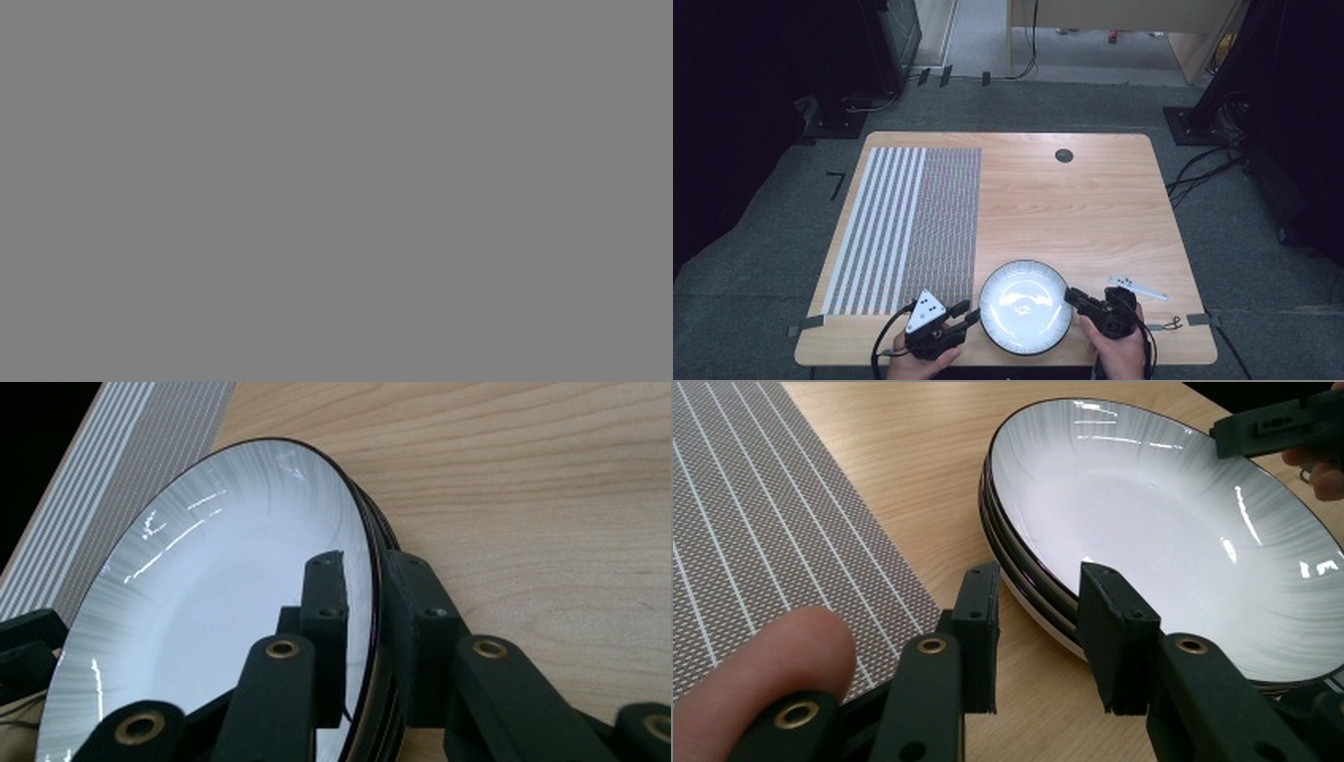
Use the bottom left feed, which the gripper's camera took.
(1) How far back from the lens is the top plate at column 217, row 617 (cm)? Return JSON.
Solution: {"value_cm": 19.0}
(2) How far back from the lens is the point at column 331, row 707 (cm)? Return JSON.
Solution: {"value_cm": 7.8}
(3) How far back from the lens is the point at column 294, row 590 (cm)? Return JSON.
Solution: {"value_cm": 16.7}
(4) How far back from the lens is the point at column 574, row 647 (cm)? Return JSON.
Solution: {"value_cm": 12.2}
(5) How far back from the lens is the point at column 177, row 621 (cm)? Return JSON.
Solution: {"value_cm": 20.6}
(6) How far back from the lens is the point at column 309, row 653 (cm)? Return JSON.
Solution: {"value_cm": 6.9}
